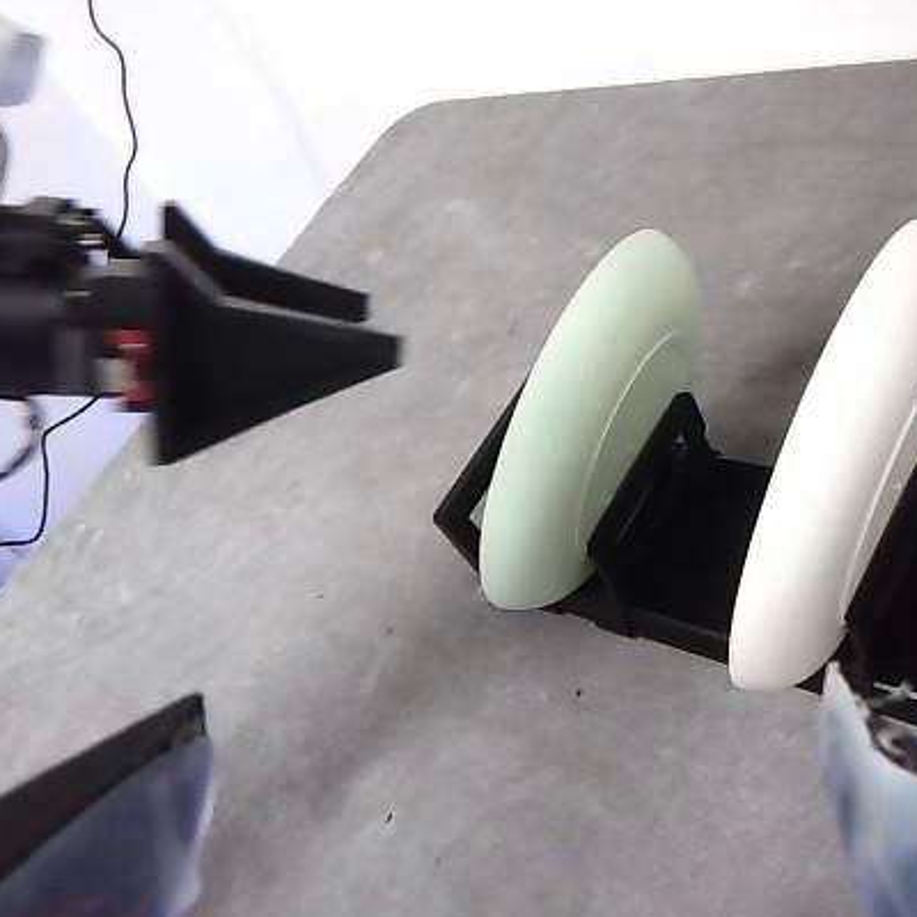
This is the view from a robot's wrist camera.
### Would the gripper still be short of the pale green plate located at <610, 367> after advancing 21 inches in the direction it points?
no

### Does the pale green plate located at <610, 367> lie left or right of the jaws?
right

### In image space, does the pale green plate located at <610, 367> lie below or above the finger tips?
above

